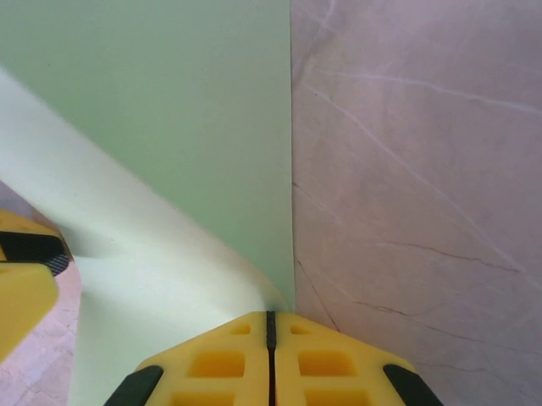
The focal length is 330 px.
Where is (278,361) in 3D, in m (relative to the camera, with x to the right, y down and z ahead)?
(0.002, 0.030, 0.064)

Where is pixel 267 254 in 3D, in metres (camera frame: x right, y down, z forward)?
(0.000, 0.013, 0.086)

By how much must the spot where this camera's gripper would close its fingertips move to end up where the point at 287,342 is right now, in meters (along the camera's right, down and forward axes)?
(0.003, -0.005, -0.021)

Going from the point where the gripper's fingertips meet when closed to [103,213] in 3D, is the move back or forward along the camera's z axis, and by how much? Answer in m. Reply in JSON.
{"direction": "forward", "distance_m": 0.022}

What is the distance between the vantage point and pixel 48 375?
0.189 m

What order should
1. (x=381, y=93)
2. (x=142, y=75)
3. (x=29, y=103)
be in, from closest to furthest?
1. (x=381, y=93)
2. (x=142, y=75)
3. (x=29, y=103)

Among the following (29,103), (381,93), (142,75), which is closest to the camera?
(381,93)

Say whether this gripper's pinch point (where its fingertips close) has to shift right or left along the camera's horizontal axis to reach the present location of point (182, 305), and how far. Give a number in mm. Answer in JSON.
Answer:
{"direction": "left", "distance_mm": 29}

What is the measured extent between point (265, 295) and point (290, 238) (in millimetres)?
19

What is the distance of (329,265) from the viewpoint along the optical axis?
0.079m

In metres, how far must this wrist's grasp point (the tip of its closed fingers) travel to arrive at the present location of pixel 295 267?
0.022

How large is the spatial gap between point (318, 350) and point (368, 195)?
34 millimetres

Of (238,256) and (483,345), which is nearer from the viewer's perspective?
(483,345)

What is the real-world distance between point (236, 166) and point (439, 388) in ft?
0.228

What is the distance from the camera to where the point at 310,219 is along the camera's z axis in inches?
3.06

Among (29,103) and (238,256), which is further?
(29,103)

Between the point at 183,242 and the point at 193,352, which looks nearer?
the point at 193,352

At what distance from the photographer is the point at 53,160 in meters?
0.120

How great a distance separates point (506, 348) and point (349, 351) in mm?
31

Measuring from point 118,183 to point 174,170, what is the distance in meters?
0.026

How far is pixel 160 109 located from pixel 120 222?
45 millimetres

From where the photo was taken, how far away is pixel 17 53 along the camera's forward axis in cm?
11.1

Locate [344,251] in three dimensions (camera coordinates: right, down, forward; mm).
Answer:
(18, 11, 76)

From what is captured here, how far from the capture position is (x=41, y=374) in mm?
195

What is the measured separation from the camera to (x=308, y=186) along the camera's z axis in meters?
0.076

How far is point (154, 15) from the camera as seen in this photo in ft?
0.262

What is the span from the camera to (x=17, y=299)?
10.3cm
